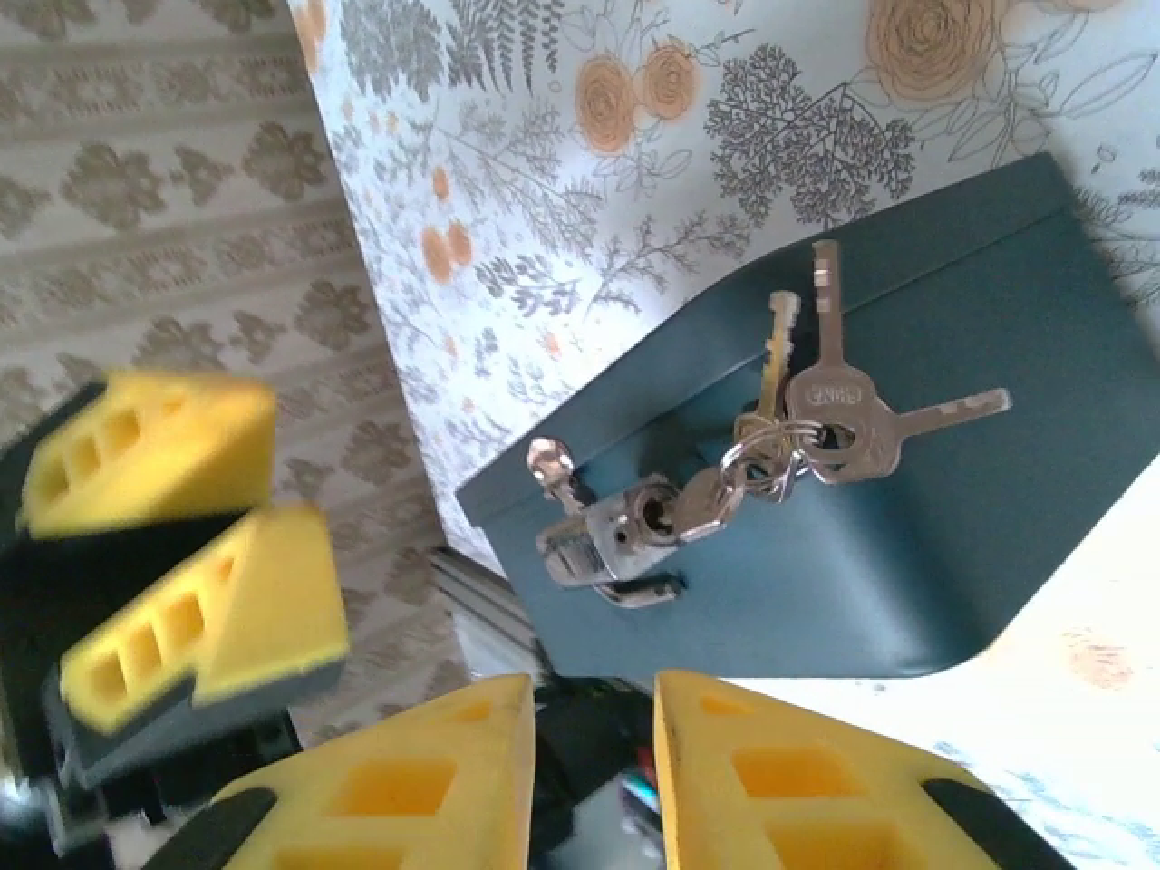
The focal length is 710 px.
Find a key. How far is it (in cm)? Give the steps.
Pixel: (831, 394)
Opposite edges: (831, 241), (831, 463)
Apparent size = 463 - 241 = 222 px
Physical size ≈ 3.7 cm
Distance from the camera = focal length × physical size / apparent size = 710 × 3.7 / 222 = 11.8 cm
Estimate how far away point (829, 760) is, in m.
0.070
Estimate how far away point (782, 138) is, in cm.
24.6
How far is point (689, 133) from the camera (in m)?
0.277
